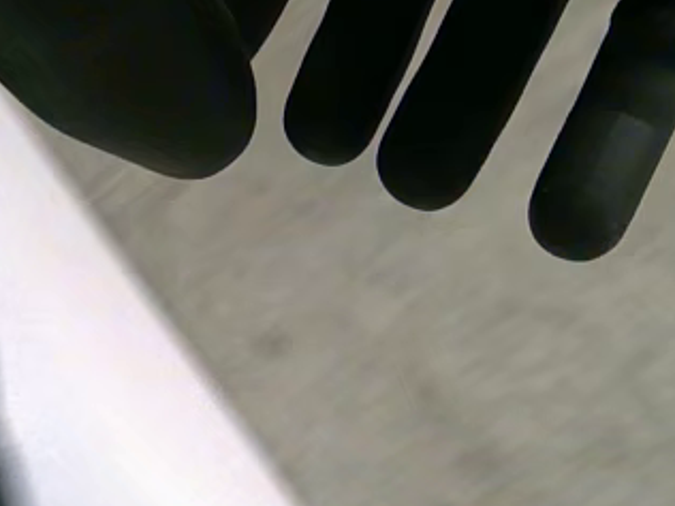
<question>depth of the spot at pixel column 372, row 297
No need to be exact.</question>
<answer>72 cm or so.</answer>
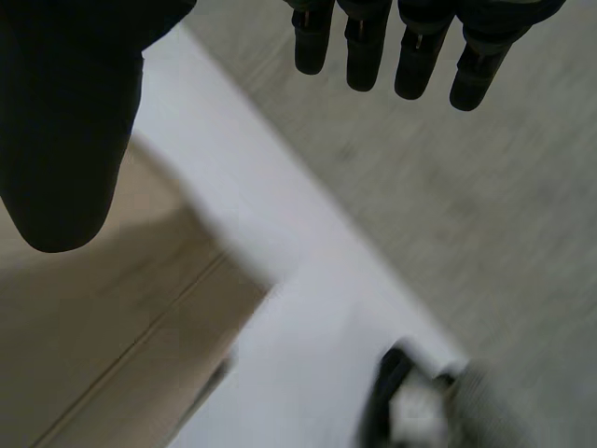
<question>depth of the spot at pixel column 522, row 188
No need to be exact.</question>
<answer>53 cm or so.</answer>
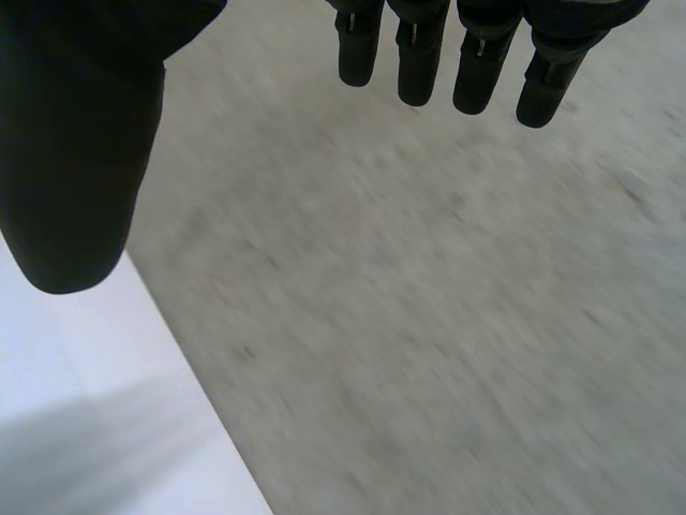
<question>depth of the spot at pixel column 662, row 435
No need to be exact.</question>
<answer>45 cm or so.</answer>
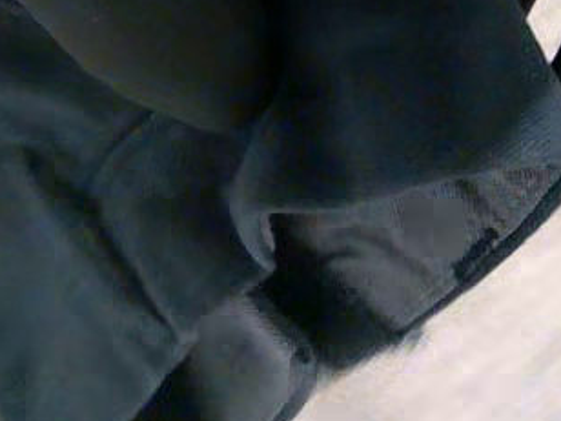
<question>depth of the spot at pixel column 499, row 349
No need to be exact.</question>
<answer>54 cm or so.</answer>
